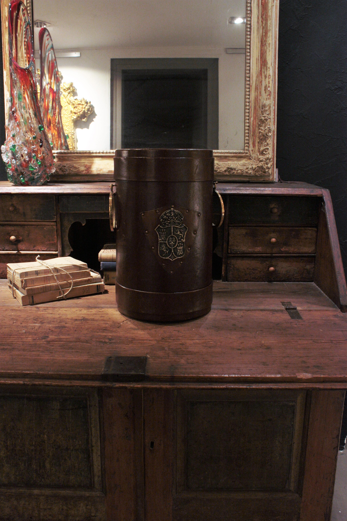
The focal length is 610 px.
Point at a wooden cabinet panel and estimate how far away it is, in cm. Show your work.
Position in the image: (239, 444)
Edge pixels: (187, 449), (292, 438)
Apparent span = sqrt((292 - 187)^2 + (449 - 438)^2) = 106 px
True span: about 26.2 cm
Depth = focal length * true span / apparent span = 610 * 26.2 / 106 = 150.8 cm
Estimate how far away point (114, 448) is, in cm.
147.7
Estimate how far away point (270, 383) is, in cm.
131.4
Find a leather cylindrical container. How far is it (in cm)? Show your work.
Position in the image: (164, 233)
Edge pixels: (164, 149), (164, 321)
Apparent span = 321 - 149 = 172 px
True span: about 43.7 cm
Depth = focal length * true span / apparent span = 610 * 43.7 / 172 = 155.0 cm
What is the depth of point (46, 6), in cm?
198.8
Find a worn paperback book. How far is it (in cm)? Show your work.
Position in the image: (55, 294)
Edge pixels: (13, 296), (104, 288)
Apparent span = sqrt((104 - 13)^2 + (296 - 288)^2) = 91 px
True span: about 25.7 cm
Depth = focal length * true span / apparent span = 610 * 25.7 / 91 = 172.3 cm
